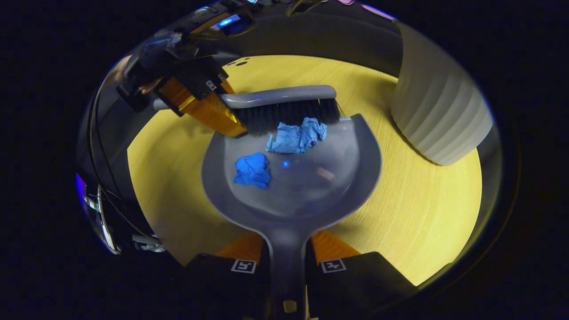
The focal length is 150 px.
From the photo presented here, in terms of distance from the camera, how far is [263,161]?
0.172 meters

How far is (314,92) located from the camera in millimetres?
146

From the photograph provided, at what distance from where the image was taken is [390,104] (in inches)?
8.32

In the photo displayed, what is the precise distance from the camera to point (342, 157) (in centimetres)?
16.5

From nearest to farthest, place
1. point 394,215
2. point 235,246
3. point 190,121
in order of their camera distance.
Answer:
point 235,246 → point 394,215 → point 190,121

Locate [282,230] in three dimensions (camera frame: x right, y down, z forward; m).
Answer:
(-0.003, 0.069, 0.116)

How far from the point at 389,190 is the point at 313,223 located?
105 mm

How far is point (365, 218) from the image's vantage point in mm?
127

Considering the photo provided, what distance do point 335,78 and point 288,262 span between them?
395 mm

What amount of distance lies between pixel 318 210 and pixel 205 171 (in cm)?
13.8

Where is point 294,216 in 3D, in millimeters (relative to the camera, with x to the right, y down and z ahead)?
(10, 65, 144)

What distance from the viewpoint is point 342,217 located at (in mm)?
107

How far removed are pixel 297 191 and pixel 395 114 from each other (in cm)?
21.0

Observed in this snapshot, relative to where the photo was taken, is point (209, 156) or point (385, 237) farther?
point (209, 156)

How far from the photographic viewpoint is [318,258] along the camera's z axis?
0.243ft

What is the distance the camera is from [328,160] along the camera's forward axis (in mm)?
168

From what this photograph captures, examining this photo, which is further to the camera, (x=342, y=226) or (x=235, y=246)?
(x=342, y=226)

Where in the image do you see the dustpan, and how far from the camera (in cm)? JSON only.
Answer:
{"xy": [355, 178], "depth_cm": 15.1}
